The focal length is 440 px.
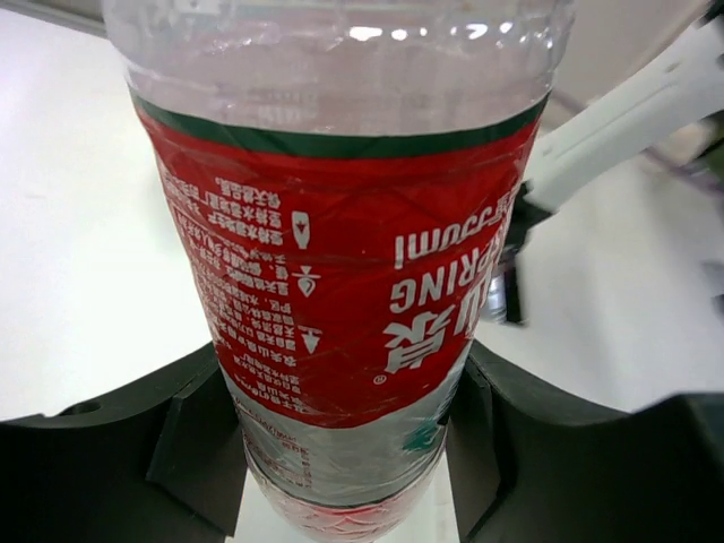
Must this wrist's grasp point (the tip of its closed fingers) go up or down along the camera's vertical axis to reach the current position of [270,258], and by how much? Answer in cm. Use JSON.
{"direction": "up", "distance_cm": 2.0}

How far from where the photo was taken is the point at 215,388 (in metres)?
0.097

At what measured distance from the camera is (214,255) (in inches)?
2.39

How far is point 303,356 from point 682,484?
49 mm

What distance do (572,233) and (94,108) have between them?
27.42 inches

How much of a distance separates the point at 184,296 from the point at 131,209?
0.126 meters

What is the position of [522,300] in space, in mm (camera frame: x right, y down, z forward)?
(213, 39, 605)

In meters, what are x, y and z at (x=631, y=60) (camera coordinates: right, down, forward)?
(0.408, -0.325, 0.673)

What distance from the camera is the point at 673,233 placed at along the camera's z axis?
0.765 m

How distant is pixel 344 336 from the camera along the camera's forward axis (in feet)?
0.214

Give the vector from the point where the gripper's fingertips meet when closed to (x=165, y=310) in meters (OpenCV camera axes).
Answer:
(-0.206, 0.022, 0.318)

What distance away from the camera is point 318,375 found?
70 millimetres

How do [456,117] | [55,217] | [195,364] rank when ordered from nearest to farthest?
[456,117], [195,364], [55,217]

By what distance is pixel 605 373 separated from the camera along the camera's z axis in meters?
0.589

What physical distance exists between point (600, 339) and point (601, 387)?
0.069 m

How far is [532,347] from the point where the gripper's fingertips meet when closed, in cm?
48.7

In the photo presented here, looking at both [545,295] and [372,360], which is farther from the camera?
[545,295]

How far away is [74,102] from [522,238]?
0.573m

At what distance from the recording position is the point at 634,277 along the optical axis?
2.251 ft

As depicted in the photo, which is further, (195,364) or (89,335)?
(89,335)

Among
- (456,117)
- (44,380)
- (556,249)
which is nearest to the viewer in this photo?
(456,117)

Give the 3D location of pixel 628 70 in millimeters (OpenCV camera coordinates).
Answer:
(411, -315, 687)

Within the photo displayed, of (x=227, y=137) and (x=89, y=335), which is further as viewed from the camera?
(x=89, y=335)

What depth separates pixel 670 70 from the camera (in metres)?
0.362

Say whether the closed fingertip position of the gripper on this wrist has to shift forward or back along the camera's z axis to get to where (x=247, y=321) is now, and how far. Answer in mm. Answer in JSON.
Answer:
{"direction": "back", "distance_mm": 83}

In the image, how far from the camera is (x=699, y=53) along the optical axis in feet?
1.137
